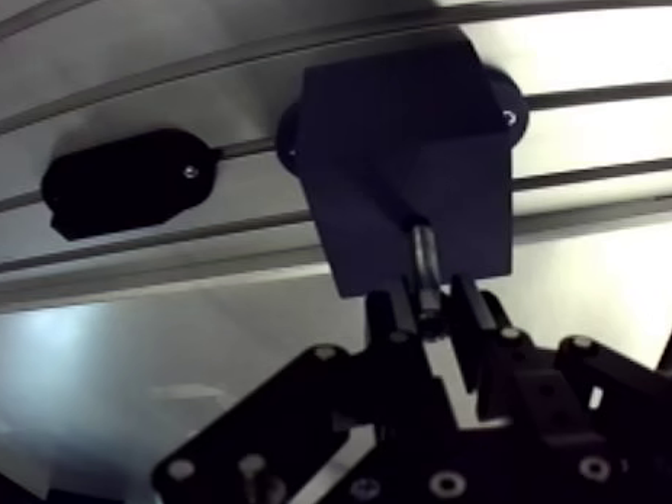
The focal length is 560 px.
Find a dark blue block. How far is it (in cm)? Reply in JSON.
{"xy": [404, 167], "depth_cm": 19.0}
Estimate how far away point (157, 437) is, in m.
0.496
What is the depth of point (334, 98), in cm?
21.4
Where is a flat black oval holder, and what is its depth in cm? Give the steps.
Location: (125, 182)
Opposite edges: (122, 138), (145, 227)
Size in the image = sqrt((145 - 122)^2 + (227 - 138)^2) = 92 px
Physical size ≈ 4.7 cm
Depth = focal length * physical size / size in the image = 560 * 4.7 / 92 = 28.6 cm
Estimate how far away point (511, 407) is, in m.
0.112
